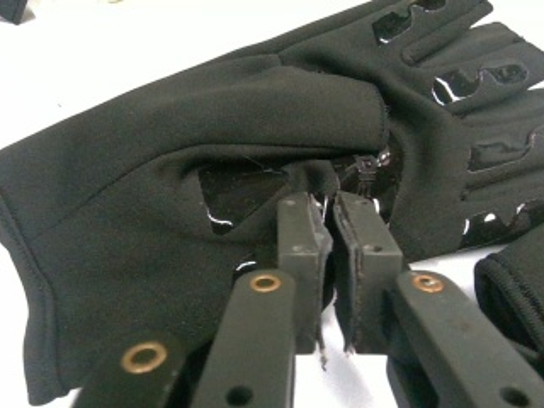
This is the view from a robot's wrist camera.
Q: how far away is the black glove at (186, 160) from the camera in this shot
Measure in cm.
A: around 10.6 centimeters
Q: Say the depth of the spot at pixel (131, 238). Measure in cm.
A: around 9.8 centimeters
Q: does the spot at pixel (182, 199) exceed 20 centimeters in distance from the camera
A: no
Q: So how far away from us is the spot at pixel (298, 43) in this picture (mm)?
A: around 138 millimeters
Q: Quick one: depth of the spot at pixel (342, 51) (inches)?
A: around 5.4 inches
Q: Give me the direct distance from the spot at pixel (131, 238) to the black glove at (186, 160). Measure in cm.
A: around 2.6 centimeters
